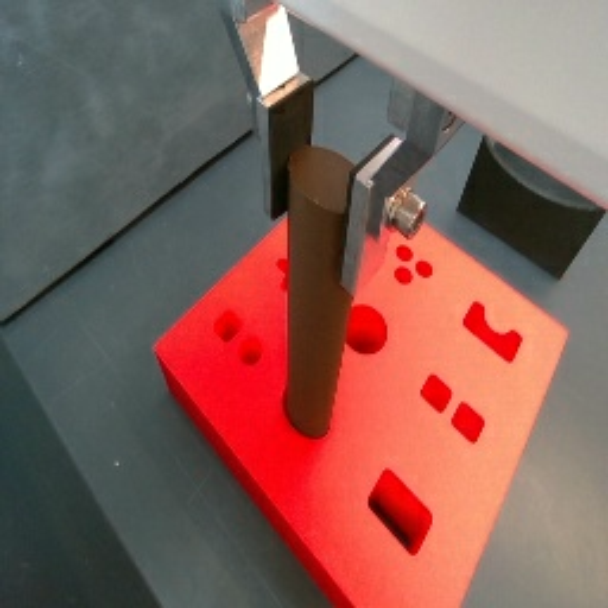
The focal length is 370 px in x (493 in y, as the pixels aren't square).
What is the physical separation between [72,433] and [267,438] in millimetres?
164

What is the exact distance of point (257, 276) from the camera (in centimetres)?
30.5

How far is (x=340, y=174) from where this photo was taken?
0.146 m

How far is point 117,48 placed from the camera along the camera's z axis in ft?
1.244

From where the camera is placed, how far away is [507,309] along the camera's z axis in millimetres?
298

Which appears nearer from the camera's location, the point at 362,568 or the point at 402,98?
the point at 402,98

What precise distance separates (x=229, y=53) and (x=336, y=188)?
38.2cm

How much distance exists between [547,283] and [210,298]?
33.8 centimetres

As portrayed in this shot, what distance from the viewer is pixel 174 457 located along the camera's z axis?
0.283 m

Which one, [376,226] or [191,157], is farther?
[191,157]

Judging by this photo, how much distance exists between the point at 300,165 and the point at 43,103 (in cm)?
32.5

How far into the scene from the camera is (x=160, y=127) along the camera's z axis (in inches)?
15.96

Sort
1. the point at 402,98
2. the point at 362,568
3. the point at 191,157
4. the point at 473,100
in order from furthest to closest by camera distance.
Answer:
the point at 191,157 > the point at 362,568 > the point at 402,98 > the point at 473,100

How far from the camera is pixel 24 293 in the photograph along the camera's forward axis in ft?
1.103

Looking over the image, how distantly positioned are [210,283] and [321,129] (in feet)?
0.774

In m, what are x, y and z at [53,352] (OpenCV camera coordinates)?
(-0.212, 0.030, 0.322)

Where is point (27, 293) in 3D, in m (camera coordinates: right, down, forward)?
(-0.247, -0.009, 0.337)

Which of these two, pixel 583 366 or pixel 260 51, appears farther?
pixel 583 366

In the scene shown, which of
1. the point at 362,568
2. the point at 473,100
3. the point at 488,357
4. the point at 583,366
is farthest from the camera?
the point at 583,366

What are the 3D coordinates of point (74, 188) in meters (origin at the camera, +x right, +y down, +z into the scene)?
(-0.216, -0.086, 0.358)

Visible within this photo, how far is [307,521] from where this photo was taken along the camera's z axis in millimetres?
220

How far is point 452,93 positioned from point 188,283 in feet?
1.066

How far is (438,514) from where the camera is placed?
22.3 centimetres
